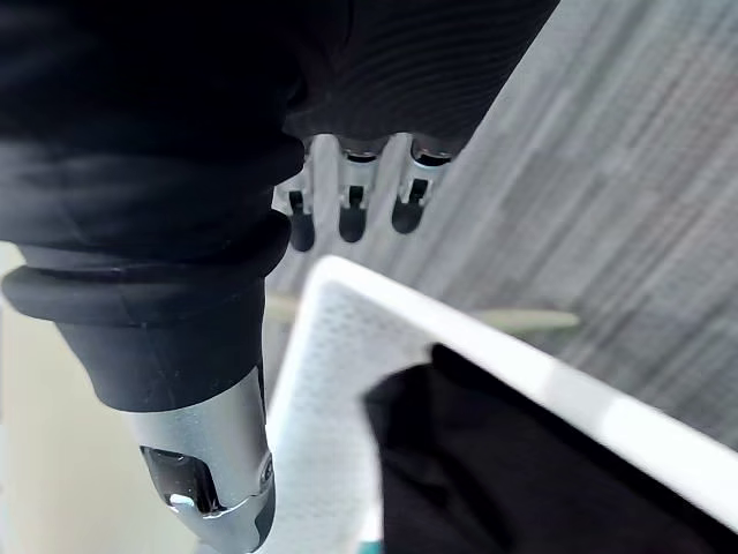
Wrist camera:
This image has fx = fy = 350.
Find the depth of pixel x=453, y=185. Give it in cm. That's 84.5 cm.
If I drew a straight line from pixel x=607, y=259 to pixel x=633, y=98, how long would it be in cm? Roughly 25.6 cm.
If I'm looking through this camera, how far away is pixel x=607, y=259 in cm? Close to 55.0 cm.
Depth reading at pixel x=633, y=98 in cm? Depth: 54.5 cm.
